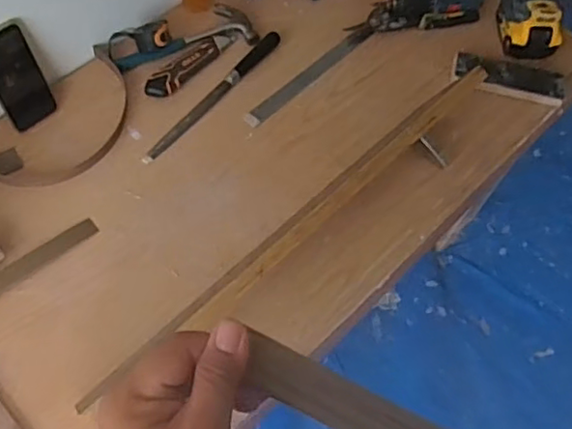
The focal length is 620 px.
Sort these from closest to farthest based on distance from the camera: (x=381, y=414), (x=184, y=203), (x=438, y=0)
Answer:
(x=381, y=414) → (x=184, y=203) → (x=438, y=0)

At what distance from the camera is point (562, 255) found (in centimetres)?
165.8

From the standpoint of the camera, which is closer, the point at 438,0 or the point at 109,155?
the point at 109,155

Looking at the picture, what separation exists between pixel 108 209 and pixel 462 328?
96.2 cm

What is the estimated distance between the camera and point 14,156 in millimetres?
923

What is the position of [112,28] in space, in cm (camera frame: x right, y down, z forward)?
(-29.6, -31.8, 102.5)

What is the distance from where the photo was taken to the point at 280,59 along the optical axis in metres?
1.059

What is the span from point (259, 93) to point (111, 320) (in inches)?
17.24

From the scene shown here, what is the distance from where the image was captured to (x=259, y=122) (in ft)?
3.262

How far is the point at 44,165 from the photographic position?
924 millimetres

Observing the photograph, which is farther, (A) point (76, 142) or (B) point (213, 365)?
(A) point (76, 142)

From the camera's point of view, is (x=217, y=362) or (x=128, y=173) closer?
(x=217, y=362)

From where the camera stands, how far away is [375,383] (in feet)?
4.746

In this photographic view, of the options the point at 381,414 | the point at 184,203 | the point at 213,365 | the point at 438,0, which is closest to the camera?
the point at 213,365

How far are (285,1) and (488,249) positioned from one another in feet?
2.795

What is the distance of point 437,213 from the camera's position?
3.134ft

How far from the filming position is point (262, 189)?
3.055ft

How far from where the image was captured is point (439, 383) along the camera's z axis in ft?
4.785

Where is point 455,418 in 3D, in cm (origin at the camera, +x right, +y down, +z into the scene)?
(36.1, 44.1, 141.6)

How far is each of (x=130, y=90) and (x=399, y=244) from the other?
1.600 feet

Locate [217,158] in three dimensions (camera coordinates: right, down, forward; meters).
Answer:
(-0.106, -0.086, 0.953)

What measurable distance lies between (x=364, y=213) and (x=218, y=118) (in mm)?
277

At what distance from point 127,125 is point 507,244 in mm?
1078
